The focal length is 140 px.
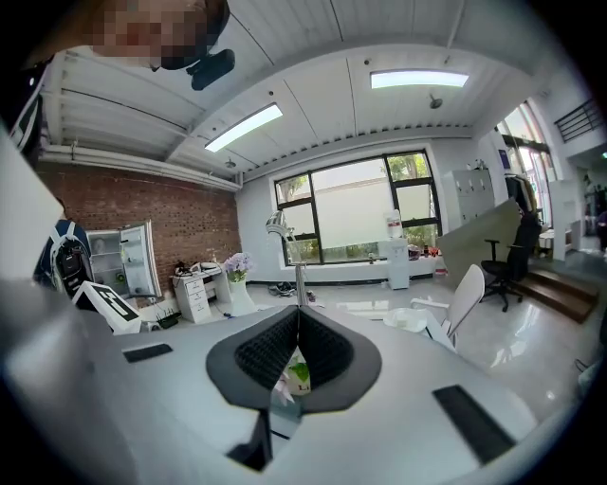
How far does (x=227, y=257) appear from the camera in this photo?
318.4 centimetres

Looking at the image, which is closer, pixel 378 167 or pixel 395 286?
pixel 395 286

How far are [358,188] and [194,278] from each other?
3.41 meters

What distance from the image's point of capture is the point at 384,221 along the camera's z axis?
2.17 m

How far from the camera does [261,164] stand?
121.81 inches

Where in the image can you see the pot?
[296,376]

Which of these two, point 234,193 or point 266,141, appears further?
point 234,193

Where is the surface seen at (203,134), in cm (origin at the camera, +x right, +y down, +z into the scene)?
(-155.9, -163.2, 171.3)

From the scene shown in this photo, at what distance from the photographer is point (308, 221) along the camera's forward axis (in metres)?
3.24

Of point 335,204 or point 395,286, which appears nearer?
point 395,286

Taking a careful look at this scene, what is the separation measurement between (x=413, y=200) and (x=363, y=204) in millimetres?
1035

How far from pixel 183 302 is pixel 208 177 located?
2.34 meters

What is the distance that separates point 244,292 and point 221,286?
255.3 centimetres

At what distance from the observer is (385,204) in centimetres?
263.7

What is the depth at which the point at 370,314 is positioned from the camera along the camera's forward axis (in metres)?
1.59

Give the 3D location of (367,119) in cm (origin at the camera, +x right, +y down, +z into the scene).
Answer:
(109.5, -196.7, 186.3)

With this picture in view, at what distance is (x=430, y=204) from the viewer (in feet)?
7.54

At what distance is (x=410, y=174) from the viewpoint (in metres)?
2.39
